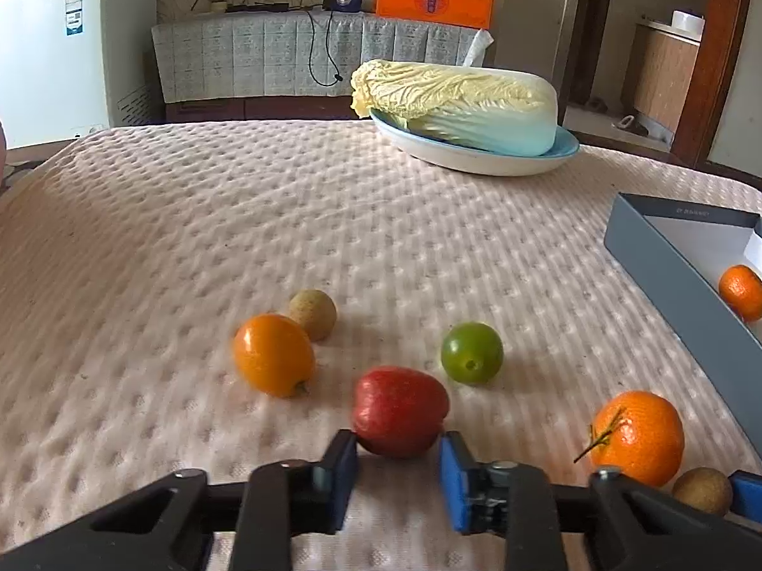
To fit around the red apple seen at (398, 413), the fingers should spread 2.9 cm.
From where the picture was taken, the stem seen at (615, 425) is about 15.6 cm away.
